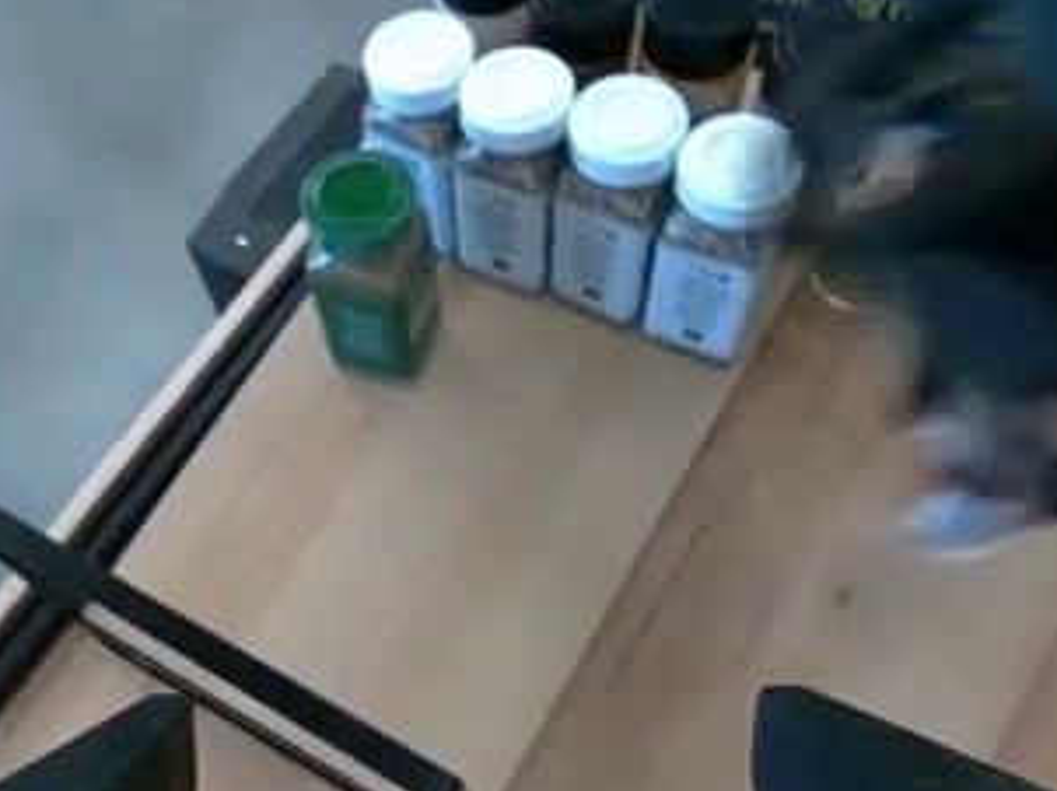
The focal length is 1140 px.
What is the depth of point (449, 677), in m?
0.46
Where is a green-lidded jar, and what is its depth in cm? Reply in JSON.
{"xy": [372, 264], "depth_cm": 43.6}
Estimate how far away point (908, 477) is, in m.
0.52
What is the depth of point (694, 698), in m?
0.49
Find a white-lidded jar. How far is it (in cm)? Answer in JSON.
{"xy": [740, 169], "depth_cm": 41.0}
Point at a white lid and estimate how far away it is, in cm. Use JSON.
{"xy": [418, 50], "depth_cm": 45.3}
